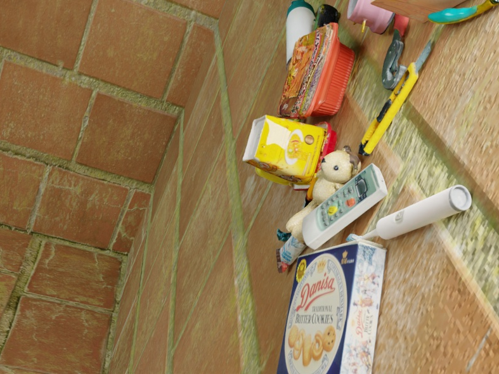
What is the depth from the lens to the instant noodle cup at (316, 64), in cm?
101.4
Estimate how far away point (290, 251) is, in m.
0.930
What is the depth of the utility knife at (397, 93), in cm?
78.0
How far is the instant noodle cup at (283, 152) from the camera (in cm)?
96.4
